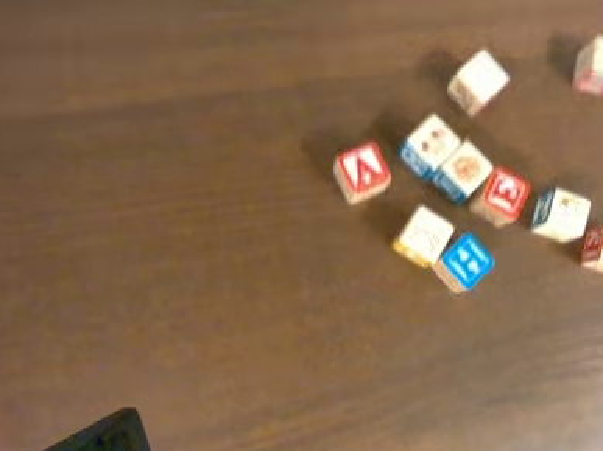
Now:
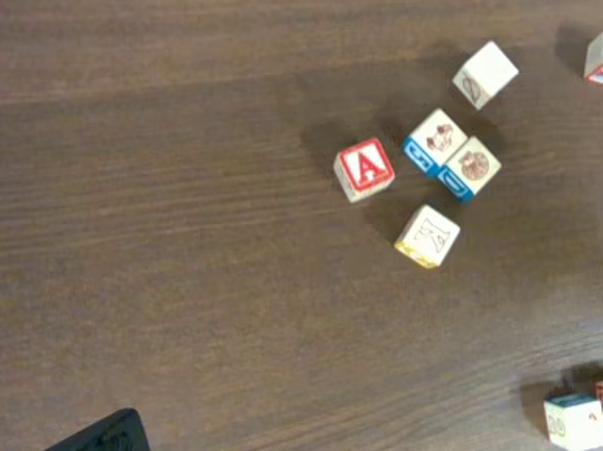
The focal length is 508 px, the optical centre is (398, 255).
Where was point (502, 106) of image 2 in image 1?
[494, 112]
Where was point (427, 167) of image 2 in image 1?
[422, 170]
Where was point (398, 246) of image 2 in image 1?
[394, 246]
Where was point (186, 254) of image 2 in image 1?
[192, 254]
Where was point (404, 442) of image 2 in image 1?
[401, 435]
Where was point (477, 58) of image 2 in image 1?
[470, 66]
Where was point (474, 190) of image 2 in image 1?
[467, 192]
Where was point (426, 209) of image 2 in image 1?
[421, 210]
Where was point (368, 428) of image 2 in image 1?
[366, 421]
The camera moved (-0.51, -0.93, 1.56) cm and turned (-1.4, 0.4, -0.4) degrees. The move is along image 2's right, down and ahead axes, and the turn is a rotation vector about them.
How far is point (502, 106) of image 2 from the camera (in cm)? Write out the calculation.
In image 1: (494, 112)
Lens distortion: small
With the camera's turn undone = (494, 112) rotated by (1.4, -0.4, 0.4) degrees = (492, 99)
Disparity in x = 492 - 502 = -10 px
Pixels from centre = 492 - 398 = 94 px
Depth = (focal length * move right - pixels from centre * move ahead) / disparity = (508 * (-0.51) - 94 * 1.56) / (-10) = (-259.08 - 146.64) / (-10) = -405.72 / (-10) = 40.6 cm
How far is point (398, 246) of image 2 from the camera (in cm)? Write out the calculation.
In image 1: (394, 246)
Lens distortion: small
With the camera's turn undone = (394, 246) rotated by (1.4, -0.4, 0.4) degrees = (391, 234)
Disparity in y = 234 - 246 = -12 px
Pixels from centre = 234 - 255 = -21 px
Depth = (focal length * move down - pixels from centre * move ahead) / disparity = (508 * (-0.93) - (-21) * 1.56) / (-12) = (-472.44 - (-32.76)) / (-12) = -439.68 / (-12) = 36.6 cm
